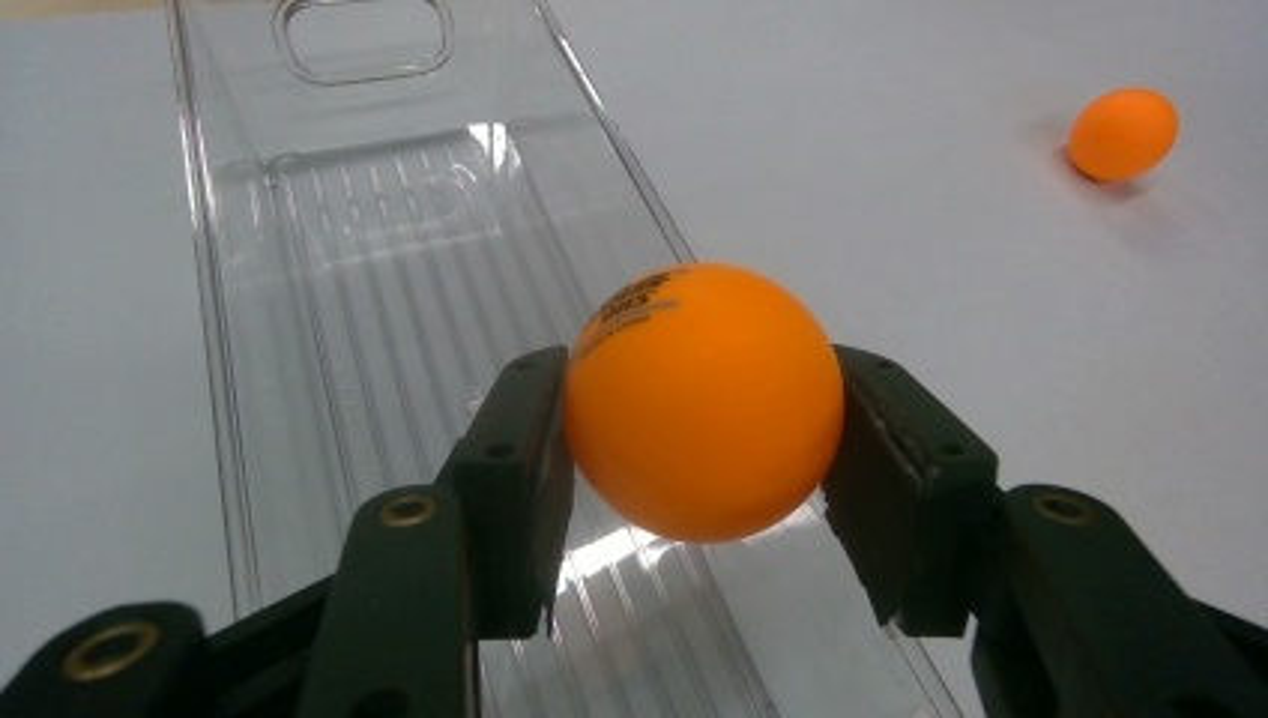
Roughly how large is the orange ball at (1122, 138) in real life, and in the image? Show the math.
Actual size ≈ 3.7 cm
Edge pixels: (1122, 91), (1122, 178)
Size in the image = 178 − 91 = 87 px
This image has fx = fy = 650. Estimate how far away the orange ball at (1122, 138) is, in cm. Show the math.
Depth = focal length × actual size / size in the image = 650 × 3.7 / 87 = 27.6 cm
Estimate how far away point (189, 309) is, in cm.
20.7
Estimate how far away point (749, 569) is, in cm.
18.7
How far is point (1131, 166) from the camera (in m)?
0.289
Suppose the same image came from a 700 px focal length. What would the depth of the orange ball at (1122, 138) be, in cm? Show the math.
Depth = focal length × actual size / size in the image = 700 × 3.7 / 87 = 29.8 cm
